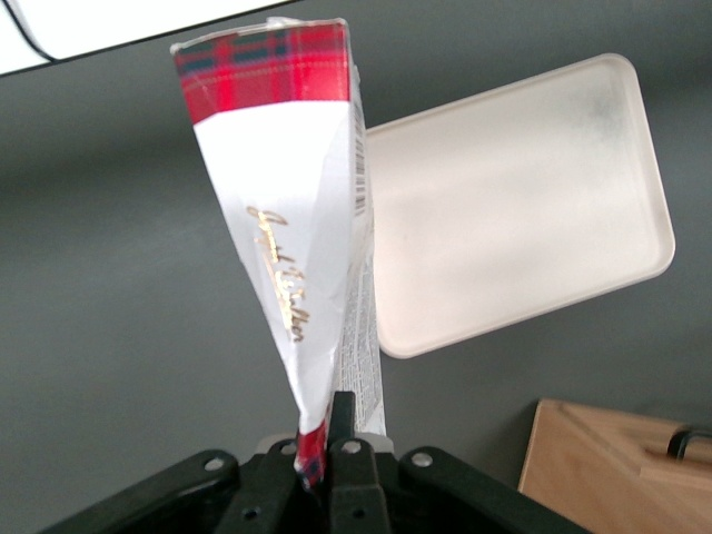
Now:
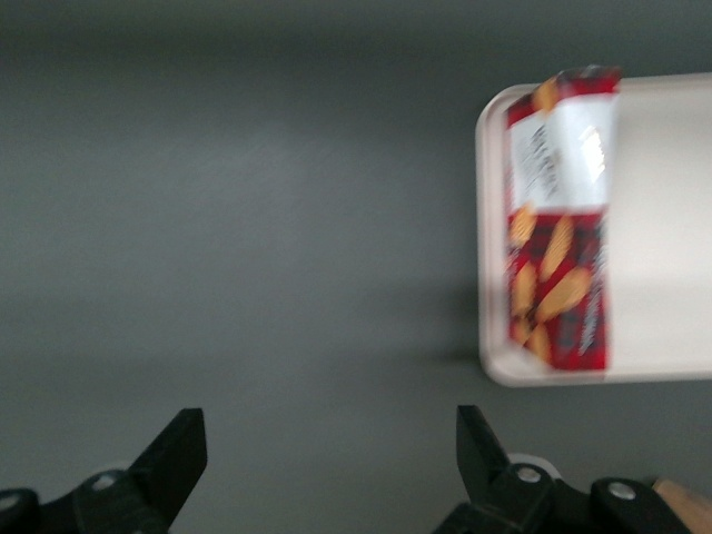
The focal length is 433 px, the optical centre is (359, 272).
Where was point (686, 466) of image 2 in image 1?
[557, 382]
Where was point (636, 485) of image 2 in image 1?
on the gripper
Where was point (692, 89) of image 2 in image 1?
[473, 104]
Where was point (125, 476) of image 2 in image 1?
on the gripper
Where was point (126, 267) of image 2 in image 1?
[83, 349]
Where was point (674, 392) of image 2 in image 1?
[532, 329]
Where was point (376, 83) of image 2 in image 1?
hidden
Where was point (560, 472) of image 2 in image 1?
[465, 414]
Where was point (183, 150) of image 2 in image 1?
[103, 248]
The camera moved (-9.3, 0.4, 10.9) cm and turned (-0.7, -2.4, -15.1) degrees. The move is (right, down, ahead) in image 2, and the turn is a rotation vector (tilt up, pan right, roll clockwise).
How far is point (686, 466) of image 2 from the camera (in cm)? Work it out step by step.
Same point in image 1: (557, 382)
Lens distortion: small
Corrected for the turn = (557, 382) rotated by (0.7, 2.4, 15.1) degrees = (543, 429)
Parallax in x = 543 − 686 = -143 px
Pixels from centre = 543 − 359 = 184 px
Depth = (focal length × move right − pixels from centre × move ahead) ÷ parallax = (433 × (-9.3) − 184 × 10.9) ÷ (-143) = (-4026.9 − 2005.6) ÷ (-143) = -6032.5 ÷ (-143) = 42.2 cm
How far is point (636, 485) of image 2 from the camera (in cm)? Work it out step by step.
Same point in image 1: it moves with the camera, so can't triangulate
Estimated depth ≈ 9.6 cm
